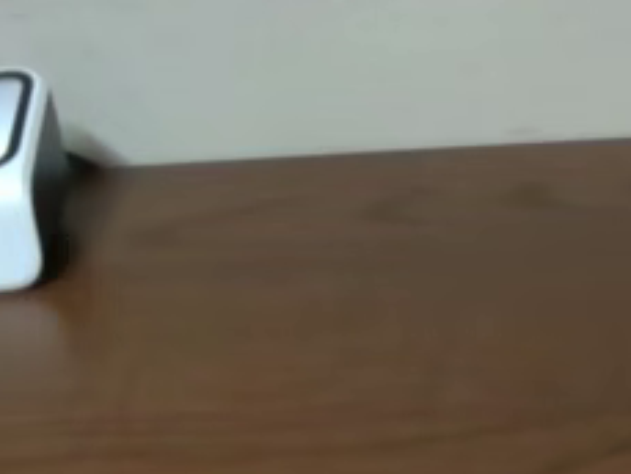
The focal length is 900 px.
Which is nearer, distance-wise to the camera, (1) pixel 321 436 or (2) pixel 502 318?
(1) pixel 321 436

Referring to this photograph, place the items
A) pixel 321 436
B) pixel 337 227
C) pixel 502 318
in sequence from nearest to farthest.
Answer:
1. pixel 321 436
2. pixel 502 318
3. pixel 337 227

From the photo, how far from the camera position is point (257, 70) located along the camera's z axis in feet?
1.880

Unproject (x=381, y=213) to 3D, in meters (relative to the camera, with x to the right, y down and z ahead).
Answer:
(0.040, -0.013, 0.527)

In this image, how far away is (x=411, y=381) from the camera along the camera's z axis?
388 millimetres

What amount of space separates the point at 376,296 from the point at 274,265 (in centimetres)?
6.5

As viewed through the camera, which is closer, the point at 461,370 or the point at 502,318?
the point at 461,370

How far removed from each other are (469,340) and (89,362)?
17.5 centimetres

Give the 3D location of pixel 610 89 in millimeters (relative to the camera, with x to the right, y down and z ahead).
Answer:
(191, -95, 568)

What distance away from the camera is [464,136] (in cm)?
58.8

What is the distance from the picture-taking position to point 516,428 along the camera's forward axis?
0.354m

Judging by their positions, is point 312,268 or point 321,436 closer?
point 321,436

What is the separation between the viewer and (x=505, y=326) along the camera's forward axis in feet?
1.368

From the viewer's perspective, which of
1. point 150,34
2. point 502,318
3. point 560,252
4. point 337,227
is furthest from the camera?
point 150,34

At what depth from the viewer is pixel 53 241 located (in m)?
0.512

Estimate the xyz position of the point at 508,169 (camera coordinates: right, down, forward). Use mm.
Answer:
(124, -43, 567)

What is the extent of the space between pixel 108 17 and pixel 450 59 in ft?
0.689

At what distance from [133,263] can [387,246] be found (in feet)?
0.456

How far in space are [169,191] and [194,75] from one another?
2.92 inches

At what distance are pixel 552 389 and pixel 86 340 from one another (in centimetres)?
22.0

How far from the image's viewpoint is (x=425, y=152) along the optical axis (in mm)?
599

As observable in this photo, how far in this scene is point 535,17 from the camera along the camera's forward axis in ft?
1.801

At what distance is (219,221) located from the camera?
0.534 metres
